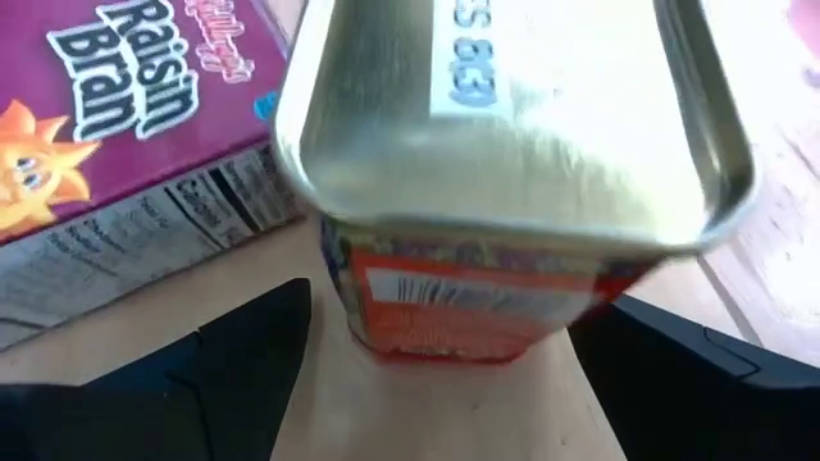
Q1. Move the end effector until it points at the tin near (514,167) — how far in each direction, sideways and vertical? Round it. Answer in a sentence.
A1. To face the tin head-on, the hand should translate 0 in right and 2 in up.

